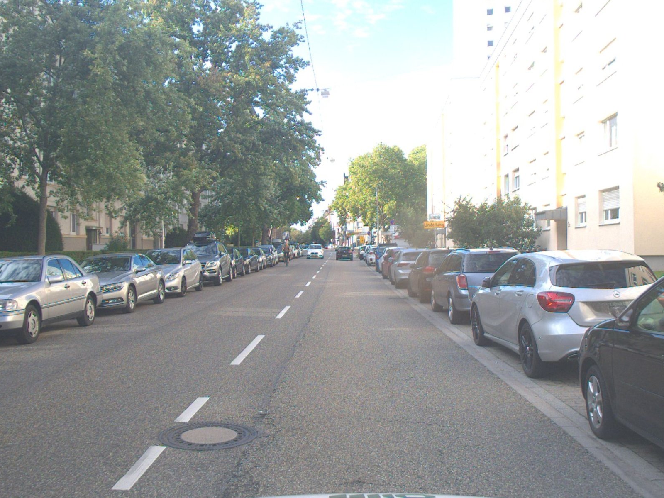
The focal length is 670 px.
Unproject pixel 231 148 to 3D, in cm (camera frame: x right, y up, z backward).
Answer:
(-649, 617, -4335)

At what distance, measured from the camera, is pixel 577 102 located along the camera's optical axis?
30.6m

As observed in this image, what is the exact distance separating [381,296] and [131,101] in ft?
34.1

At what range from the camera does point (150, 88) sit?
2302 centimetres

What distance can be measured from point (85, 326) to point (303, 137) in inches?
1421

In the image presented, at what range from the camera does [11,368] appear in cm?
831

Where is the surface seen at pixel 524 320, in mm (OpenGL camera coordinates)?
(2332, -825, -8055)

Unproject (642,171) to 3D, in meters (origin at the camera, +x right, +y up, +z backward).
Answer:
(11.13, 2.65, -23.79)

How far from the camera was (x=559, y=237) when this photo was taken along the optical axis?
34.6 meters

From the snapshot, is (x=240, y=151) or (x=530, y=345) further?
(x=240, y=151)

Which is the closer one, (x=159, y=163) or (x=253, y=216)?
(x=159, y=163)

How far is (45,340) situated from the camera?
1117 centimetres

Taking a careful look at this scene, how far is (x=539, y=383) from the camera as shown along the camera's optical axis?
760 cm

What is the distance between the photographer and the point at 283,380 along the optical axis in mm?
7635

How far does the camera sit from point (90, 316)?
1374cm

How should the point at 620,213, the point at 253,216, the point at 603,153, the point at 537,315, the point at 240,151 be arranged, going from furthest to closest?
the point at 253,216
the point at 240,151
the point at 603,153
the point at 620,213
the point at 537,315

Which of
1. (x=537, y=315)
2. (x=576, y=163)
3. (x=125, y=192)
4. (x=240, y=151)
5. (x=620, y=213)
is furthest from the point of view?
(x=240, y=151)

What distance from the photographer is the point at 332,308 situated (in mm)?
17237

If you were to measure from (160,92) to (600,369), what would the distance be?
19338 mm

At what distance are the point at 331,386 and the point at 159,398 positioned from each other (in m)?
1.85

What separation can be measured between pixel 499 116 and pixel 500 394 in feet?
159

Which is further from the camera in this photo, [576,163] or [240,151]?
[240,151]

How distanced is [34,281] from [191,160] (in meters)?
31.8
